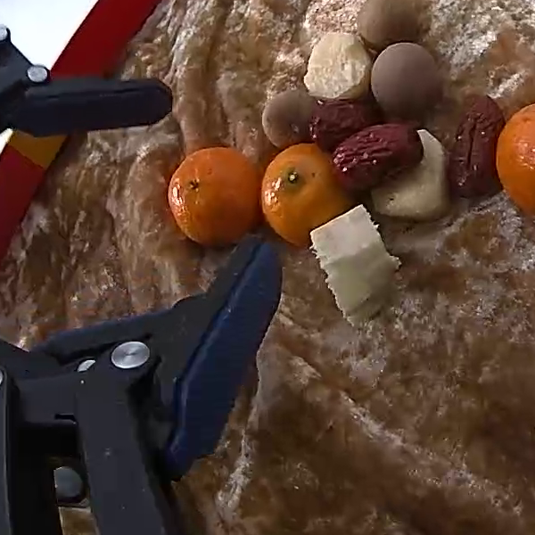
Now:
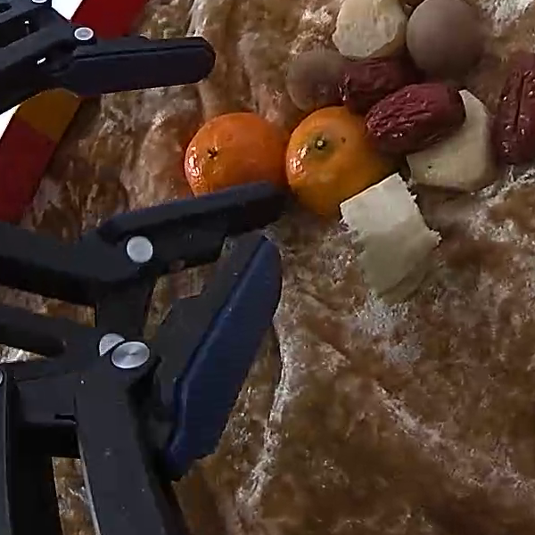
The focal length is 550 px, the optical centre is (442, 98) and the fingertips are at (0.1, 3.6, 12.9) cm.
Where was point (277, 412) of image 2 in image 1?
[254, 420]
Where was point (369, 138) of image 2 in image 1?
[336, 174]
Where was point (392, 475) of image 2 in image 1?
[359, 479]
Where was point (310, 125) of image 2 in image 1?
[284, 160]
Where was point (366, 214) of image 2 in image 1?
[333, 242]
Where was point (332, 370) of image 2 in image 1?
[303, 381]
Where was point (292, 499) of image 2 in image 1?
[268, 501]
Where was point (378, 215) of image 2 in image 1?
[344, 243]
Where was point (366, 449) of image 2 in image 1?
[334, 454]
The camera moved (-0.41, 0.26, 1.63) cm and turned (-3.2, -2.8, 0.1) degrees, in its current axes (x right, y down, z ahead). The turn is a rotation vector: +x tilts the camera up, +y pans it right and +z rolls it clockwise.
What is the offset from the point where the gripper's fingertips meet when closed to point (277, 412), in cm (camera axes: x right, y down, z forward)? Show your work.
Match in image 1: (254, 420)
Lens distortion: too large to triangulate
Estimated depth ≈ 12.1 cm
Right of the camera ≈ -4.3 cm
Down from the camera ≈ 8.1 cm
From the fingertips = (right, down, depth) - fingertips = (-4.3, 8.1, 12.1) - (0.1, 3.6, 12.9) = (-4.4, 4.5, -0.8) cm
Between the fingers? no
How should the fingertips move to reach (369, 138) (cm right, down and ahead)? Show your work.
Match in image 1: (336, 174)
Lens distortion: small
Corrected for the turn = (336, 174) rotated by (3.2, 2.8, -0.1) degrees = (364, 143)
Parallax in x = 364 - 369 = -5 px, too small to triangulate
Estimated depth ≈ 15.3 cm
Right of the camera = (x - centre x) * depth / focal length = (369 - 442) * 15.3 / 550 = -2.0 cm
Down from the camera = (y - centre y) * depth / focal length = (138 - 98) * 15.3 / 550 = 1.1 cm
From the fingertips = (right, down, depth) - fingertips = (-2.0, 1.1, 15.3) - (0.1, 3.6, 12.9) = (-2.1, -2.5, 2.4) cm
Between the fingers? no
